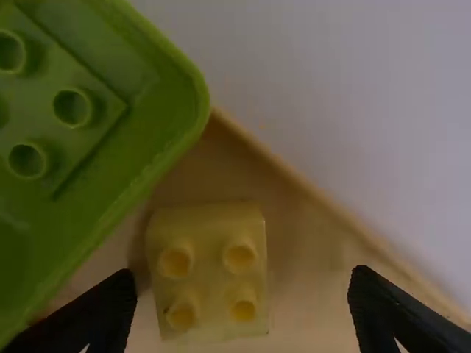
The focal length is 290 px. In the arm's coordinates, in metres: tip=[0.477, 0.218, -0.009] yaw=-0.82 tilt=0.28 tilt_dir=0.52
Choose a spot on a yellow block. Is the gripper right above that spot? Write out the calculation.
Yellow block: at (210, 273)
Where the gripper would land: (243, 283)
Offset right in the picture ≈ -0.010 m
Offset up in the picture ≈ 0.010 m
Picture right, in the arm's axes = (cos(yaw), sin(yaw)) = (cos(-0.82), sin(-0.82)) = (0.682, -0.731)
Picture up, in the arm's axes = (-sin(yaw), cos(yaw)) = (0.731, 0.682)
Move = offset right · picture right + offset up · picture up = -0.010 · (0.682, -0.731) + 0.010 · (0.731, 0.682) = (0.000, 0.014) m
Target = tip + move = (0.477, 0.218) + (0.000, 0.014) = (0.477, 0.232) m
Distance to move = √(0.000² + 0.014²) = 0.014 m
Lined up (within 0.02 m)? 0.014 < 0.02, so yes
